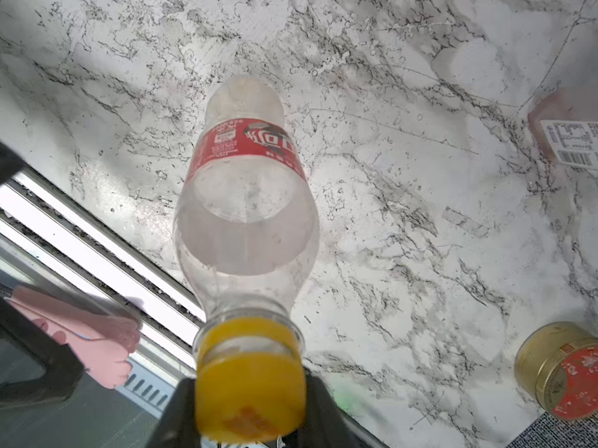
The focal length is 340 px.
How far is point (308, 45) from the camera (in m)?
0.294
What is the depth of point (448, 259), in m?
0.362
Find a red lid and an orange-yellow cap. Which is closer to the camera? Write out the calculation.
Red lid: pixel (592, 369), depth ≈ 37.0 cm
Orange-yellow cap: pixel (251, 386), depth ≈ 7.4 cm
Compare the depths: 7.4 < 37.0
Closer: orange-yellow cap
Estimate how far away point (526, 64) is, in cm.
31.9
